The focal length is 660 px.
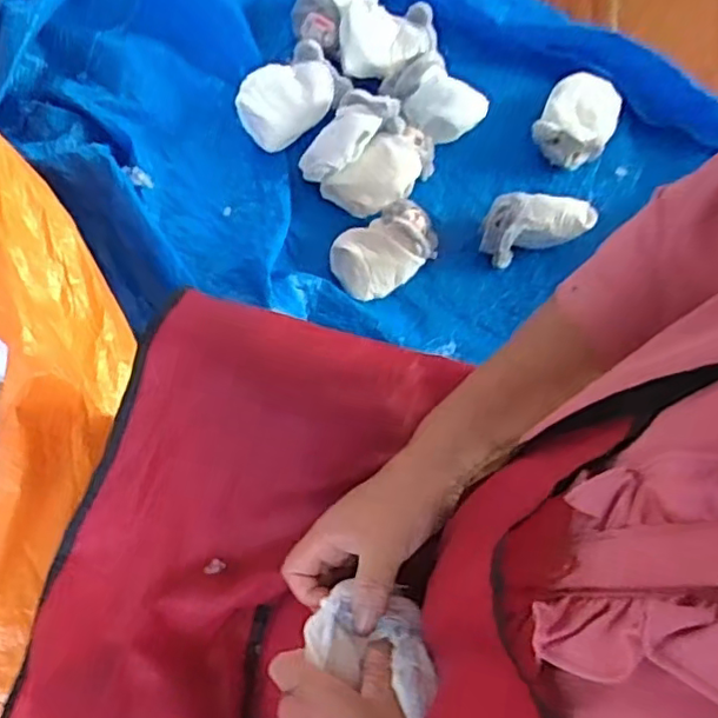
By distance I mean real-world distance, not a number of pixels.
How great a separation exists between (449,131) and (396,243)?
25.1 cm

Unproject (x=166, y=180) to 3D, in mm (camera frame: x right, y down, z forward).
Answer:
(-330, -292, 1148)

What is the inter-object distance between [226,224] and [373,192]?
23.7cm

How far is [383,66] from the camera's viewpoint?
1.303 meters

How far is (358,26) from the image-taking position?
1292mm

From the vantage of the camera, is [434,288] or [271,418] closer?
[271,418]

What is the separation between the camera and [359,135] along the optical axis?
1.165 meters

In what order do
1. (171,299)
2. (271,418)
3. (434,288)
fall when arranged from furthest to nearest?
(434,288) > (171,299) > (271,418)

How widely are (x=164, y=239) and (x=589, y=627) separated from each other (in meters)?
0.961

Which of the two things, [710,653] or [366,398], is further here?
[366,398]

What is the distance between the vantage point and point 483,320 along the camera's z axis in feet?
3.820

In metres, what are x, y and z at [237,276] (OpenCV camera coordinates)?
(-0.195, -0.123, 1.052)

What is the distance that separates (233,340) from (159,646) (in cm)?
25.2

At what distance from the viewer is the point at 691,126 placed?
51.86 inches

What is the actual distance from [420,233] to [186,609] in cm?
77.9

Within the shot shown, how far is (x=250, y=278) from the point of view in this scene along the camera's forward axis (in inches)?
41.17

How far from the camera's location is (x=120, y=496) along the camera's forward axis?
537mm

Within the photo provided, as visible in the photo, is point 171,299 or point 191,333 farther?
point 171,299

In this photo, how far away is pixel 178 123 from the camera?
47.26 inches

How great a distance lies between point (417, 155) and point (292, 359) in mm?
770

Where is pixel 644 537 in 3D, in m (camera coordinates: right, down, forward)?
(0.091, 0.061, 0.239)

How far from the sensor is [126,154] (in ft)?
3.650

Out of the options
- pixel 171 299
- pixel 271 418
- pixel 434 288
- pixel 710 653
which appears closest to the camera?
pixel 710 653
